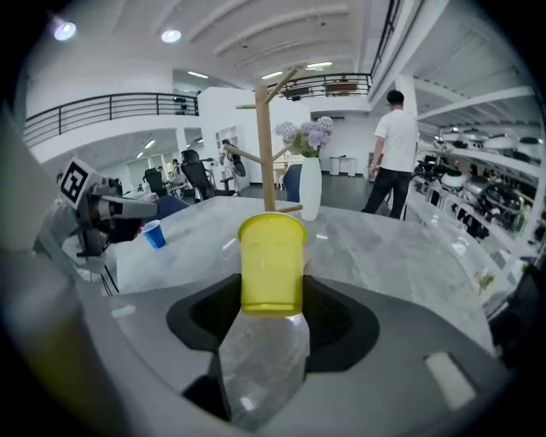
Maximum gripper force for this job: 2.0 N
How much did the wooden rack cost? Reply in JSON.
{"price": null, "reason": "can't tell from the photo"}
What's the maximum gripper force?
2.0 N
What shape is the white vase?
Tall and roughly cylindrical
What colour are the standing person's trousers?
The trousers are black.
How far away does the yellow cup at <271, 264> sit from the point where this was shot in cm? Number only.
8.9
